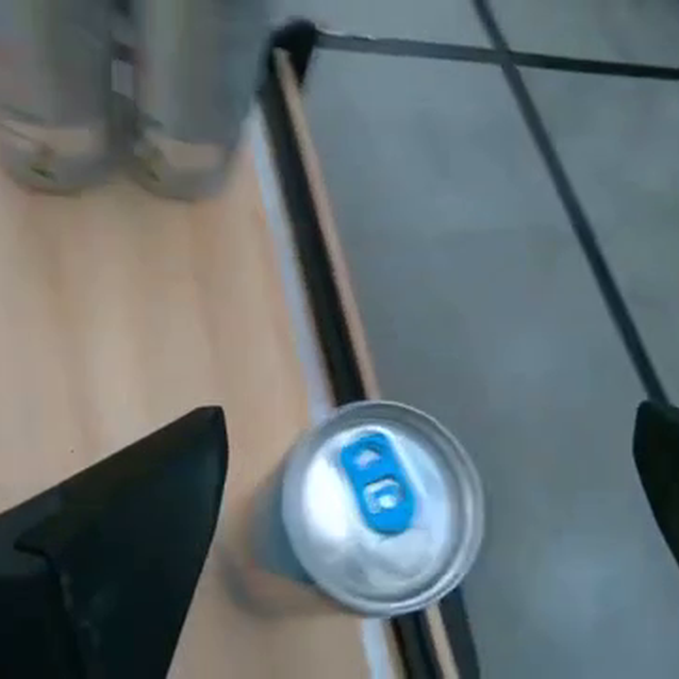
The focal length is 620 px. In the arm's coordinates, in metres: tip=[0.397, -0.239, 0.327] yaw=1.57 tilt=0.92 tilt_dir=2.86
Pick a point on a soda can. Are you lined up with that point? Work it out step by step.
Soda can: at (38, 38)
Going straight down, the gripper lands at: (251, 577)
Gap right in the picture ~ -0.110 m
Gap up in the picture ~ 0.159 m
Picture right, in the arm's axes = (cos(yaw), sin(yaw)) = (cos(1.57), sin(1.57)) = (0.001, 1.000)
Picture up, in the arm's axes = (-sin(yaw), cos(yaw)) = (-1.000, 0.001)
Move = gap right * picture right + gap up * picture up = -0.110 * (0.001, 1.000) + 0.159 * (-1.000, 0.001) = (-0.159, -0.110) m
New position = tip + move = (0.397, -0.239) + (-0.159, -0.110) = (0.238, -0.349) m
Distance to move = sqrt((-0.159)**2 + (-0.110)**2) = 0.193 m
Lined up (within 0.02 m)? 0.193 >= 0.02, so no
